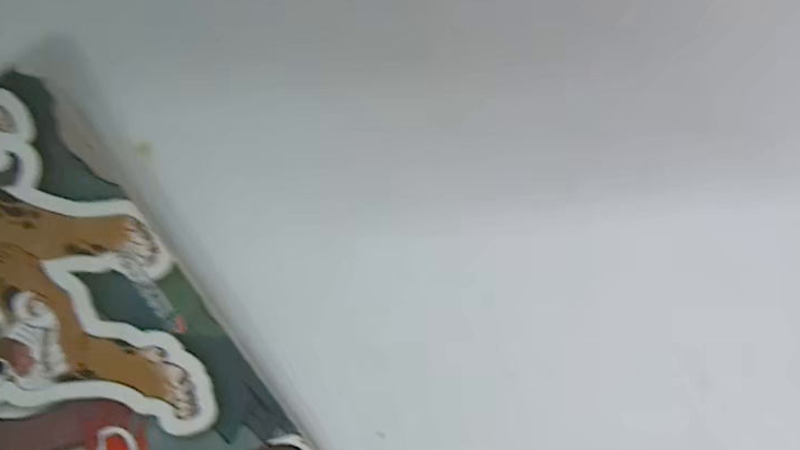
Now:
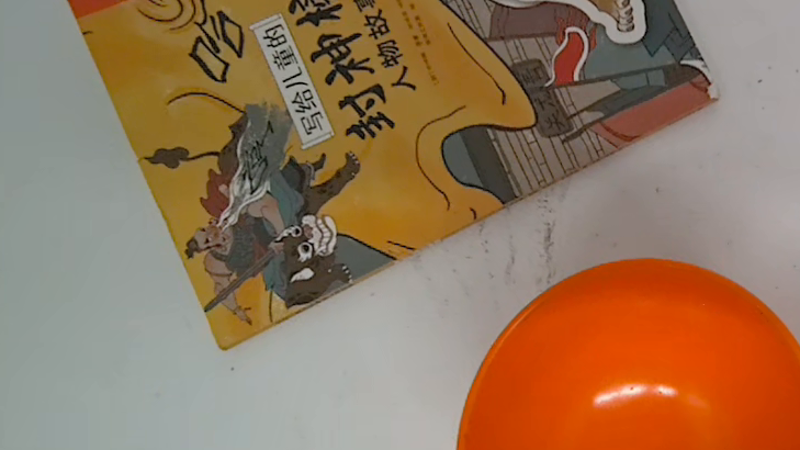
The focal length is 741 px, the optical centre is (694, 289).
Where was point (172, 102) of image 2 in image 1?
out of view
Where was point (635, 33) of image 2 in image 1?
[203, 418]
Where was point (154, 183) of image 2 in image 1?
out of view
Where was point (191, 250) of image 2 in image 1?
out of view
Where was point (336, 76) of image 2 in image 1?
out of view
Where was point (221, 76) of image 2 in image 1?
out of view
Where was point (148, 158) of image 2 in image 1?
out of view
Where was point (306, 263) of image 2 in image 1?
out of view
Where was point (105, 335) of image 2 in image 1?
out of view
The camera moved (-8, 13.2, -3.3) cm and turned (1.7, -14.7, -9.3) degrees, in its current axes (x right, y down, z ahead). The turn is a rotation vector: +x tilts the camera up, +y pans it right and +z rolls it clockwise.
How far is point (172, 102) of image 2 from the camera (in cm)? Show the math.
In image 1: out of view, so can't triangulate
Depth ≈ 30.9 cm
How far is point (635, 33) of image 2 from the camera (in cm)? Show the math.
In image 1: (203, 418)
Lens distortion: small, but non-square pixels can throw off triangulation
Depth ≈ 32.5 cm
